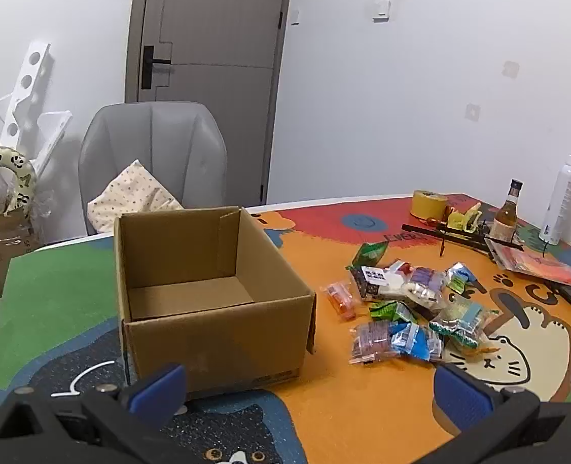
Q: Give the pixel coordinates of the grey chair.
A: (152, 160)
